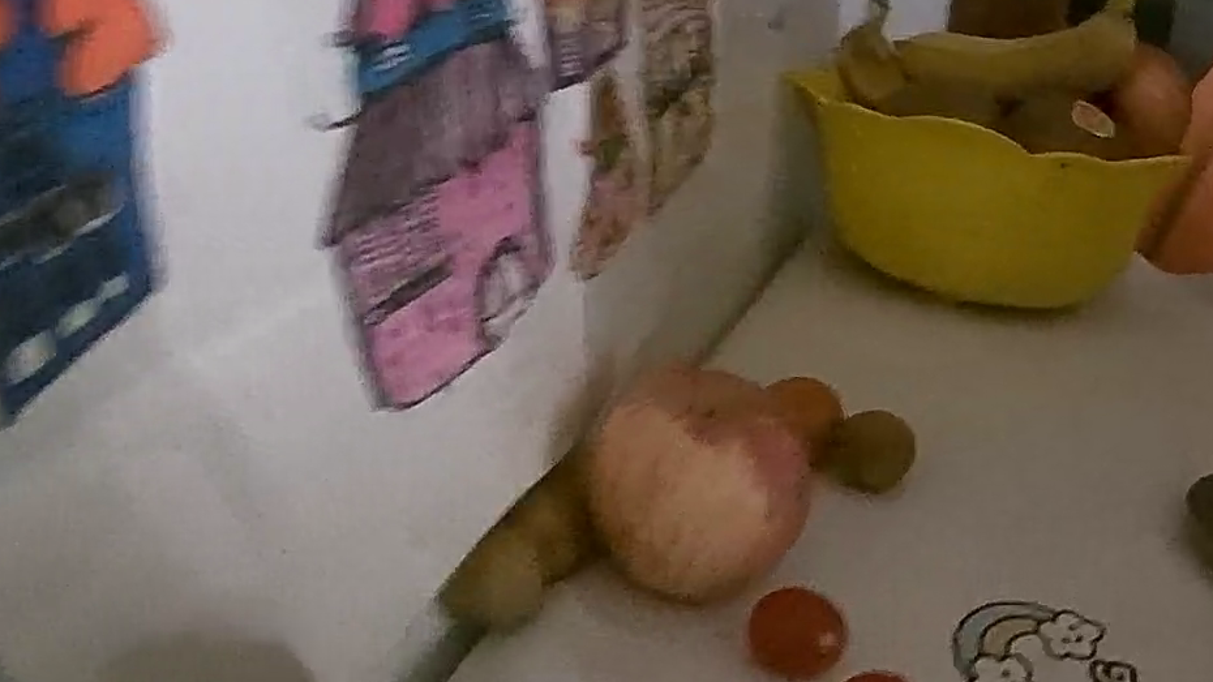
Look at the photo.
Question: The large apple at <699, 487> vs the small red tomato at <793, 627>: which one is larger in actual size?
A. the small red tomato
B. the large apple
Answer: B

Question: To put the small red tomato at <793, 627> at the large apple, which way in the frame must it move? Choose up or down.
A. down
B. up
Answer: B

Question: Which horizontal direction in the frame leads the yellow bowl at <946, 204> to the large apple?
A. left
B. right
Answer: A

Question: In terms of distance from the camera, is the small red tomato at <793, 627> closer or farther than the yellow bowl at <946, 204>?
A. farther
B. closer
Answer: B

Question: With respect to the camera, is the yellow bowl at <946, 204> moved farther or closer when it's brought to the large apple?
A. farther
B. closer
Answer: B

Question: Picture-wise, does getting the yellow bowl at <946, 204> to the small red tomato at <793, 627> require moving it down or up?
A. up
B. down
Answer: B

